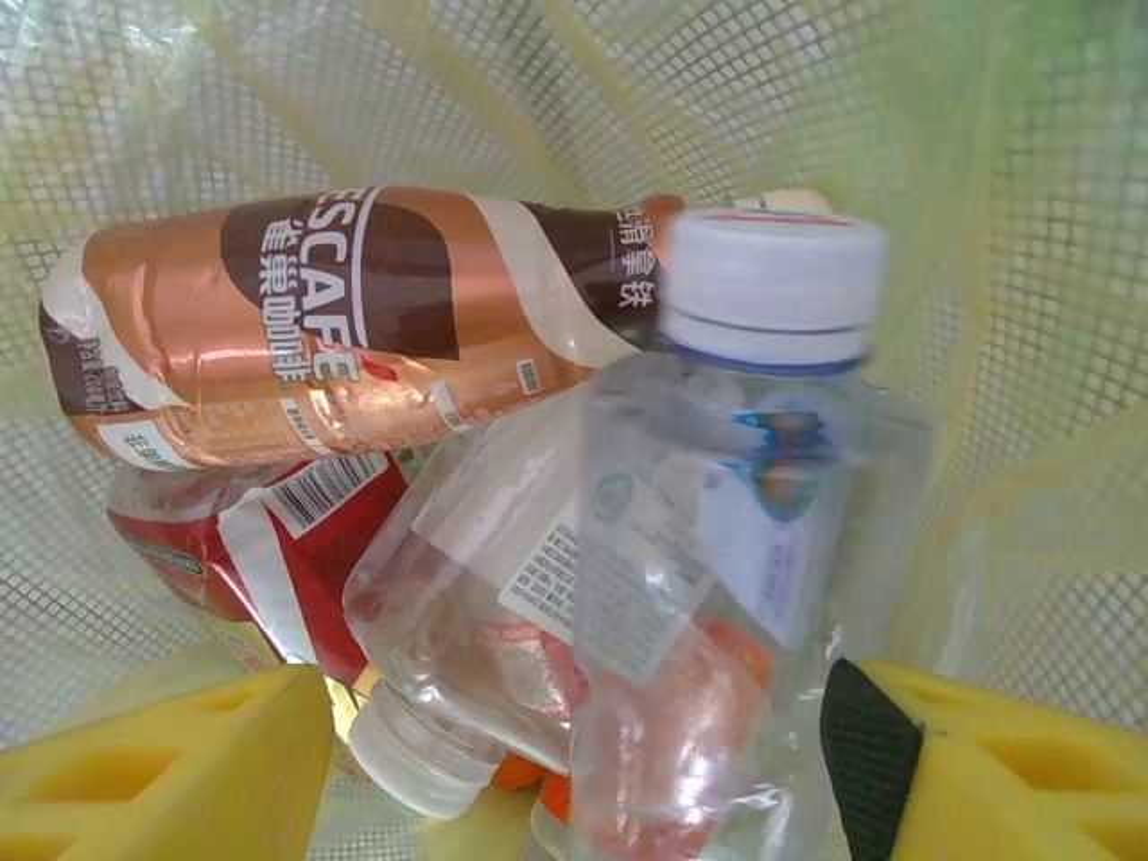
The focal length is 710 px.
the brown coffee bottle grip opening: 5 cm
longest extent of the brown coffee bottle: 13 cm
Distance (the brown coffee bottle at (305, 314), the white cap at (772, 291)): 8 cm
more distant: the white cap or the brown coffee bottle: The brown coffee bottle
